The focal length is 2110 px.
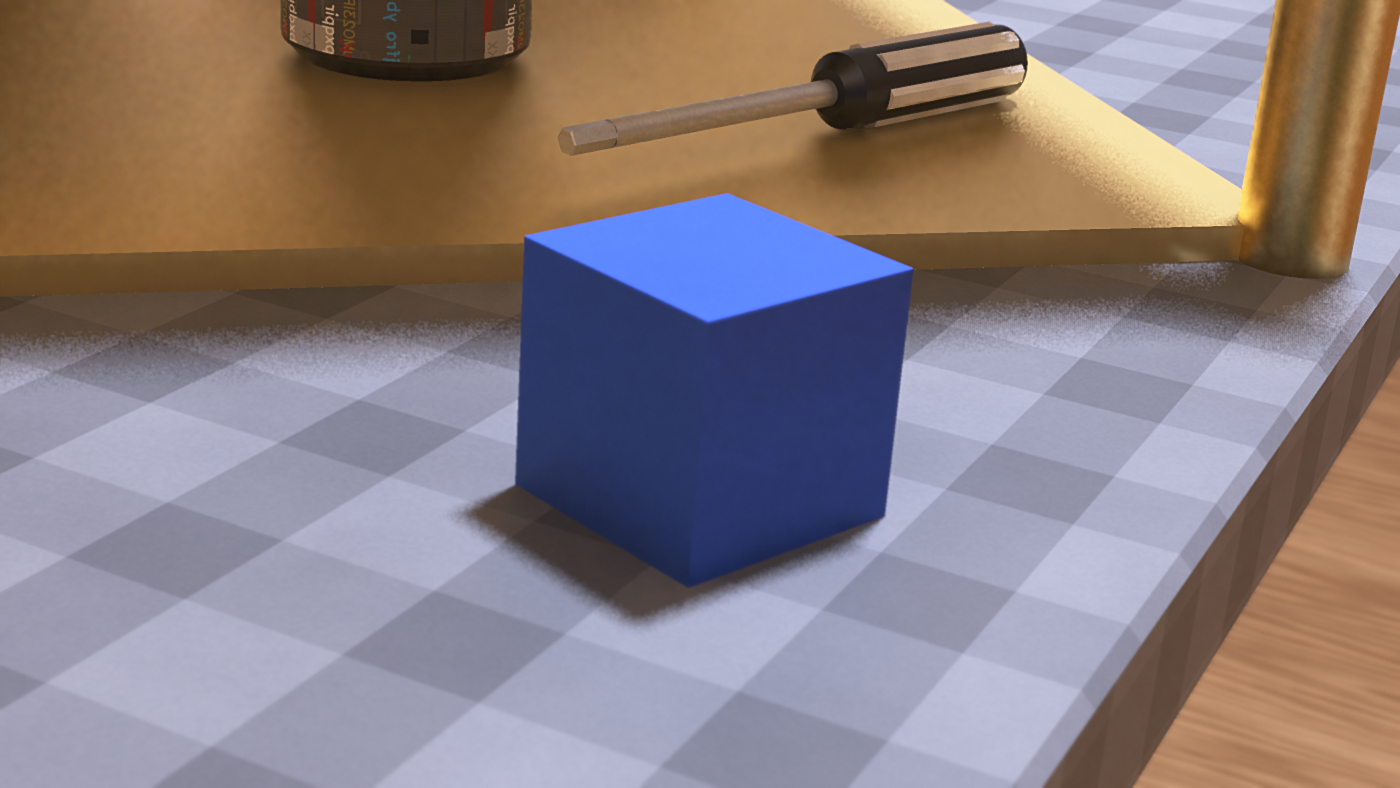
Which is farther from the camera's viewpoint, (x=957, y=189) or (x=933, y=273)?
(x=957, y=189)

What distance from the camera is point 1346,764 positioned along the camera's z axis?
1498 mm

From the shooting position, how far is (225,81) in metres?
0.425

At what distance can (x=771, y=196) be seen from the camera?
1.246ft

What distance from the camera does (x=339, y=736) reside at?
8.70 inches

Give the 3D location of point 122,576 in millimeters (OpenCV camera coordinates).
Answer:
(-68, 22, 249)

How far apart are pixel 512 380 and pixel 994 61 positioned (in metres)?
0.169

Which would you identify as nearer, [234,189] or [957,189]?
[234,189]

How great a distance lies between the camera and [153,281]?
33.3cm

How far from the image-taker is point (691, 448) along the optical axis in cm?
25.0

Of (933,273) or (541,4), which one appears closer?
(933,273)

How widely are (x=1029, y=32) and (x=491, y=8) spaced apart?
0.171 metres

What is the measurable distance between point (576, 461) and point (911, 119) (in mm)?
185

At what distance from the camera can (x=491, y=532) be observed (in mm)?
266

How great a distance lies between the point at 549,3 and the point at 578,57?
51mm

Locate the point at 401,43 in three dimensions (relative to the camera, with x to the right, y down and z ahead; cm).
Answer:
(-6.0, -7.1, 42.7)

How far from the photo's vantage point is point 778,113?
15.98 inches
